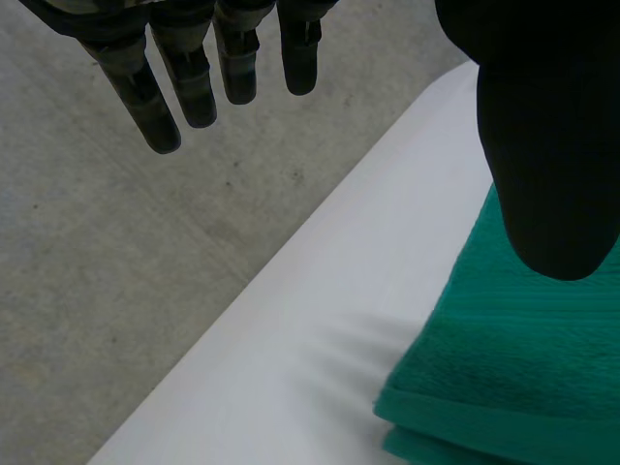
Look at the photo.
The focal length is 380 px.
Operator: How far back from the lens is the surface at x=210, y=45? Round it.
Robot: approx. 67cm
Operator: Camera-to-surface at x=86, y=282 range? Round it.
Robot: approx. 57cm
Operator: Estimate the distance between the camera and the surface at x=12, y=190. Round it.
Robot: approx. 54cm
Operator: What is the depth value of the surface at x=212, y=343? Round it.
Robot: approx. 58cm
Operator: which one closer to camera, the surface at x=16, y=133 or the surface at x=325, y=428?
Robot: the surface at x=325, y=428
